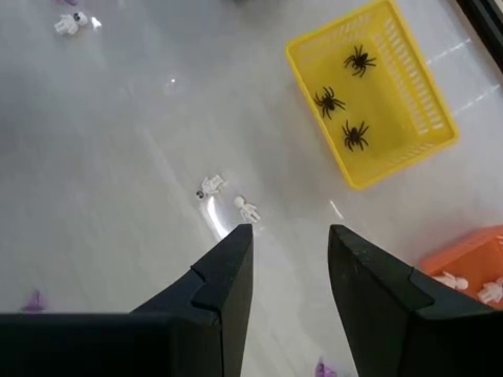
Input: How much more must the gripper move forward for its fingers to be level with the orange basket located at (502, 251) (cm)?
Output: 22.2 cm.
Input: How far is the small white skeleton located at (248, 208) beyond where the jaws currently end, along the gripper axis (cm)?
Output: 24.5 cm.
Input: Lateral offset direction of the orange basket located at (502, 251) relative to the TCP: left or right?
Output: Right.
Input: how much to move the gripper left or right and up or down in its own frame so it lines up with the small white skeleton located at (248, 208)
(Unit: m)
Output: 0.029 m left / 0.097 m down.
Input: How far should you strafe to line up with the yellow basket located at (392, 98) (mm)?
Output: 125 mm right.
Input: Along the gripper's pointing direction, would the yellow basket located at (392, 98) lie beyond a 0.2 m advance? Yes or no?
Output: Yes.
